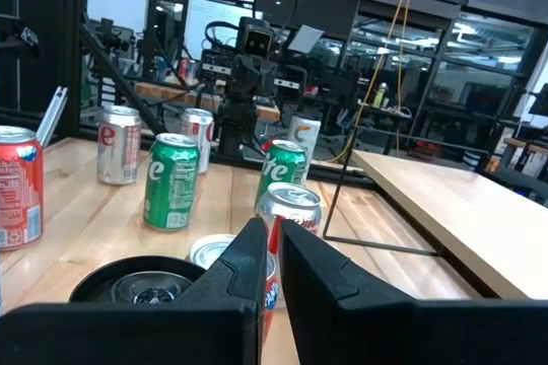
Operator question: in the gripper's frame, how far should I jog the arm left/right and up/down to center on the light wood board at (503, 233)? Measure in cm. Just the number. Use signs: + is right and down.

[+19.8, +7.9]

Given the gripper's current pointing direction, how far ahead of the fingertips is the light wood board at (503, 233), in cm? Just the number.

14.1

